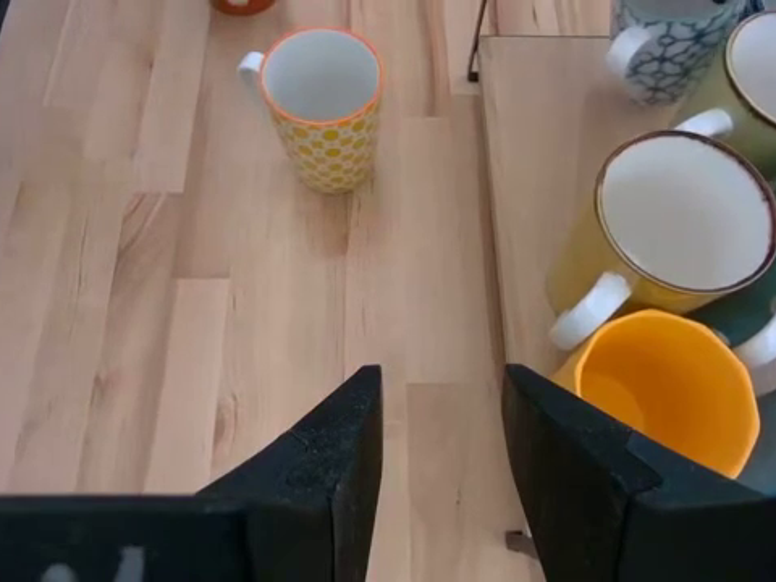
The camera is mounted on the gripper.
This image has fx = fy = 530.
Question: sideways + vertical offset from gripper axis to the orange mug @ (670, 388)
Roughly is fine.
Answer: It's 15 cm to the right and 10 cm down.

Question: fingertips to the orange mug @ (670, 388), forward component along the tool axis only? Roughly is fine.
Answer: It's 17 cm.

